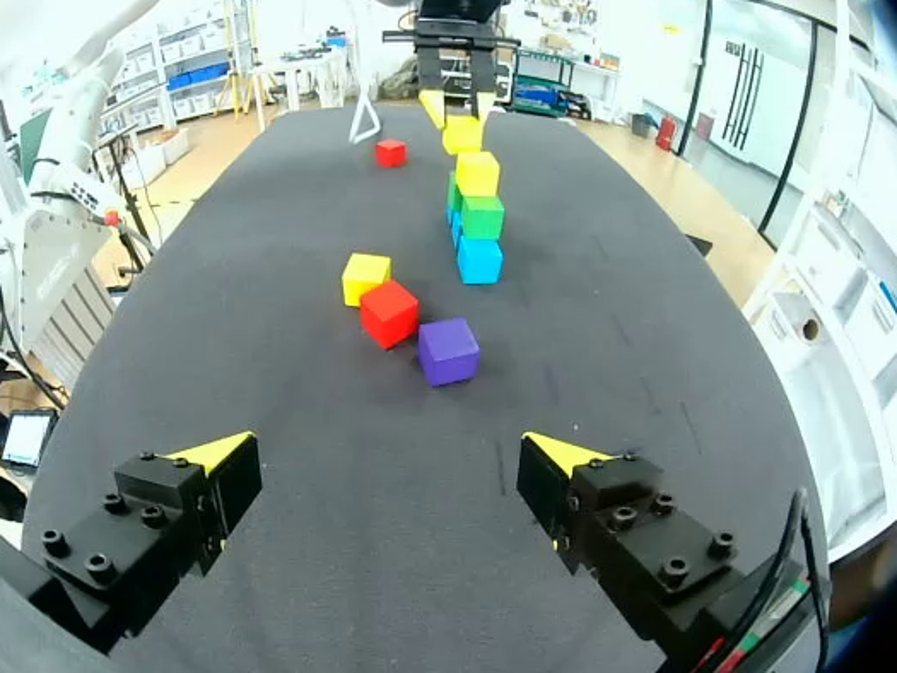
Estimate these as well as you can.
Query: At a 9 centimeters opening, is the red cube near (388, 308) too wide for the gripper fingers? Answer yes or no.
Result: No.
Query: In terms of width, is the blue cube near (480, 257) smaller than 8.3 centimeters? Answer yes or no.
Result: Yes.
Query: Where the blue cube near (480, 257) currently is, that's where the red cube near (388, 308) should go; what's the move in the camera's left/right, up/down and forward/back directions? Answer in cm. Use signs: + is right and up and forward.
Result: [+7.3, +4.2, +4.7]
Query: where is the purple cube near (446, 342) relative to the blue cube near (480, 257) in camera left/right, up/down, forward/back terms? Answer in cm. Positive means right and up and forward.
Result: [-3.6, -6.3, -6.6]
